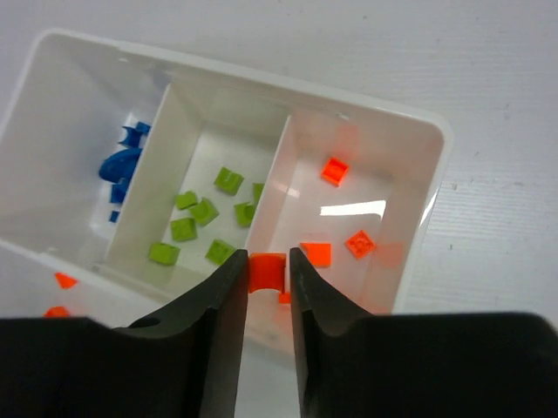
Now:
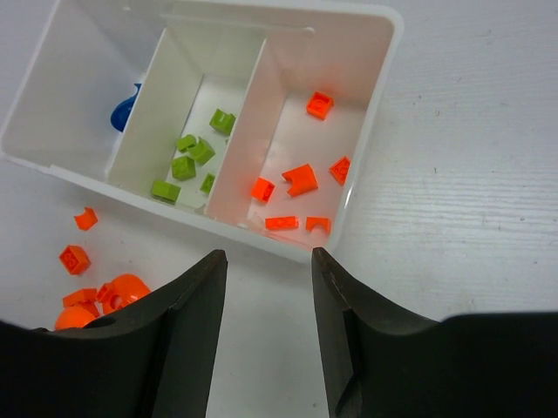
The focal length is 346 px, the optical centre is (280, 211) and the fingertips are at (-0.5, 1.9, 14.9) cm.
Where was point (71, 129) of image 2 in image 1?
[52, 185]
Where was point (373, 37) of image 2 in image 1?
[414, 134]
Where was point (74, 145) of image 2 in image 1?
[55, 202]
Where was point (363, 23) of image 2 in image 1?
[407, 124]
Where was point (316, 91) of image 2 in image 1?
[331, 157]
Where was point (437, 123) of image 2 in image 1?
[454, 196]
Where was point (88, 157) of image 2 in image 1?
[71, 212]
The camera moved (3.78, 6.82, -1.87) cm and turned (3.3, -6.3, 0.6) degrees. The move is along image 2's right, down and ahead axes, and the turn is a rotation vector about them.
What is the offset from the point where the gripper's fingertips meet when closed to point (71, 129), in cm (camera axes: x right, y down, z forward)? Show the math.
Same point in image 1: (52, 185)
Lens distortion: small
With the camera's turn undone = (52, 185) rotated by (-3.3, 6.3, -0.6) degrees = (103, 208)
Shift in y = 208 - 129 = 79 px
Pixels from centre = 208 - 211 = -3 px
Depth = (focal length * move down - pixels from centre * move ahead) / shift = (346 * 6.82 - (-3) * (-1.87)) / 79 = (2359.72 - 5.61) / 79 = 2354.11 / 79 = 29.8 cm
Right of the camera ~ -18.3 cm
Down from the camera ~ -7.2 cm
Offset = (right, down, depth) - fingertips = (-18.3, -7.2, 29.8) - (-0.5, 1.9, 14.9) = (-17.8, -9.1, 14.9) cm
Between the fingers? no
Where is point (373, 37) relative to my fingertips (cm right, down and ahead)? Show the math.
Same point in image 1: (414, 134)
Lens distortion: small
With the camera's turn undone = (414, 134) rotated by (-3.3, 6.3, -0.6) degrees = (457, 150)
Shift in y = 150 - 37 = 113 px
Pixels from centre = 150 - 211 = -61 px
Depth = (focal length * move down - pixels from centre * move ahead) / shift = (346 * 6.82 - (-61) * (-1.87)) / 113 = (2359.72 - 114.07) / 113 = 2245.65 / 113 = 19.9 cm
Right of the camera ~ 5.4 cm
Down from the camera ~ -10.2 cm
Offset = (right, down, depth) - fingertips = (5.4, -10.2, 19.9) - (-0.5, 1.9, 14.9) = (5.9, -12.1, 5.0) cm
Between the fingers? no
